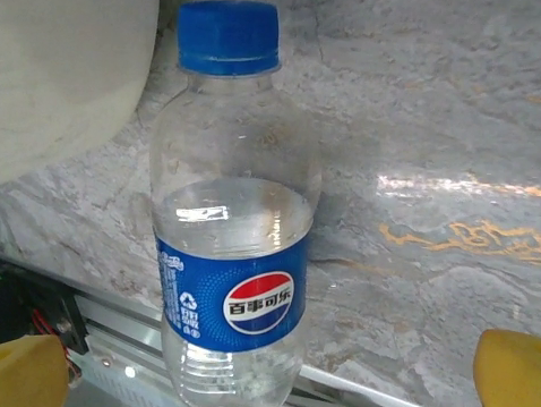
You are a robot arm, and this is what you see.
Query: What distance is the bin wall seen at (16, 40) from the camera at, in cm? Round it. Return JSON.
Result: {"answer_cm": 12}
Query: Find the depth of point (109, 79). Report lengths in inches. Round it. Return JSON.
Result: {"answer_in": 6}
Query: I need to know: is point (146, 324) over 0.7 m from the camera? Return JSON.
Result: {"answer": false}
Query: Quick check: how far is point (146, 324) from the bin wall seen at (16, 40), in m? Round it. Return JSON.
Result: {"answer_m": 0.24}
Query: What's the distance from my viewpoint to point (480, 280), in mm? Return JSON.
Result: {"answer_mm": 151}
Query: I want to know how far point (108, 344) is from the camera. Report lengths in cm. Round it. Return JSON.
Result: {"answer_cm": 38}
